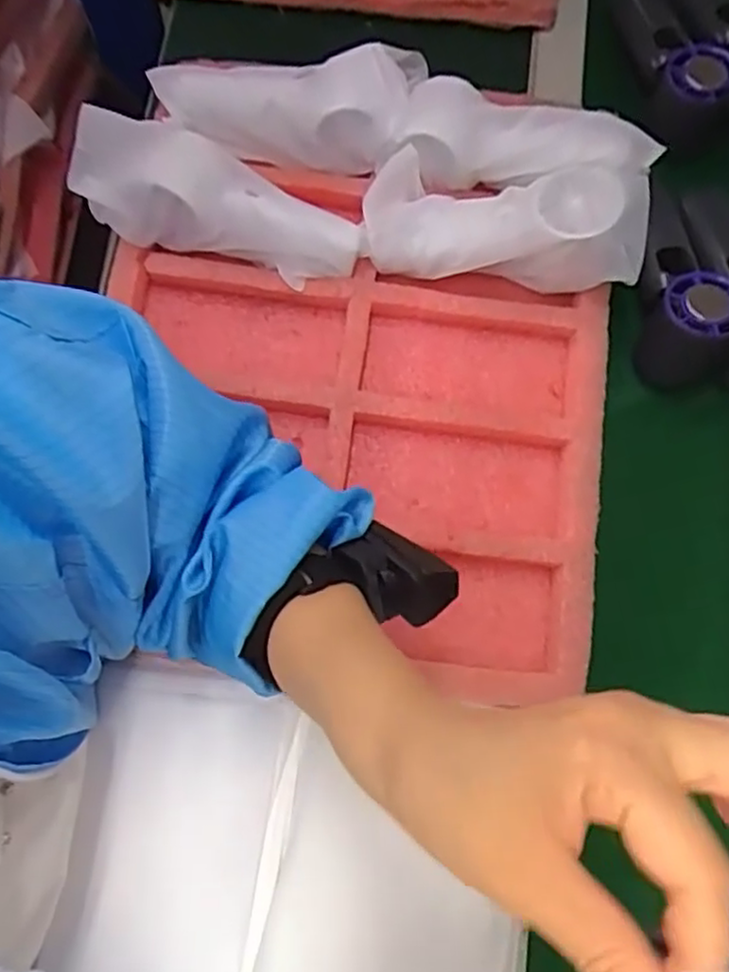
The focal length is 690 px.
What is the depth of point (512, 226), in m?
0.421
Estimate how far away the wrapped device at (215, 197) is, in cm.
45.2
